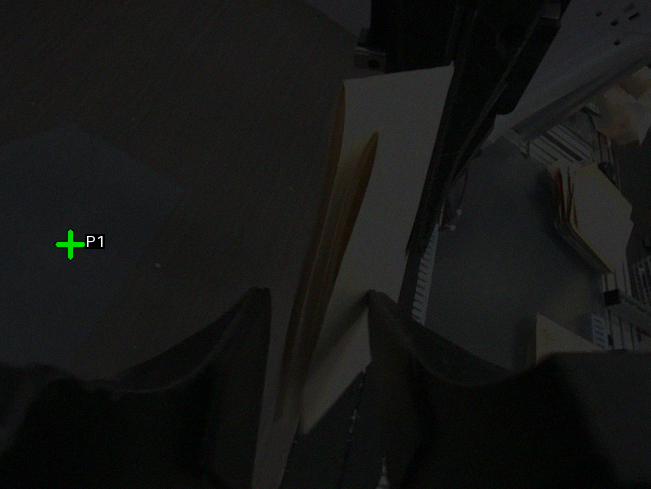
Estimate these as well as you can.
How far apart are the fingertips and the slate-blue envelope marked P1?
~31.8cm.

